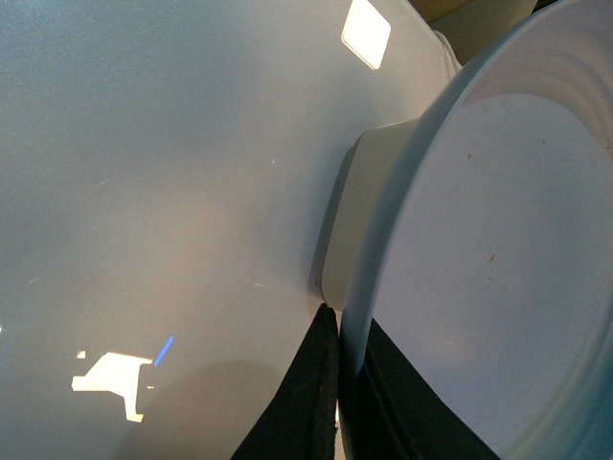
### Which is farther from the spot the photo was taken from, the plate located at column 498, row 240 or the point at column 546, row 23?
The plate located at column 498, row 240.

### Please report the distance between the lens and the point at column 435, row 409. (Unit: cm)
7 centimeters.

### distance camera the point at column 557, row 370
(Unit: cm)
17 centimeters.

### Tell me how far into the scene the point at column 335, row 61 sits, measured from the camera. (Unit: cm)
48 centimeters.

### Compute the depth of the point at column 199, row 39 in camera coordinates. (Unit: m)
0.38 meters.

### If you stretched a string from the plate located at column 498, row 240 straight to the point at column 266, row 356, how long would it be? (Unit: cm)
33 centimeters.

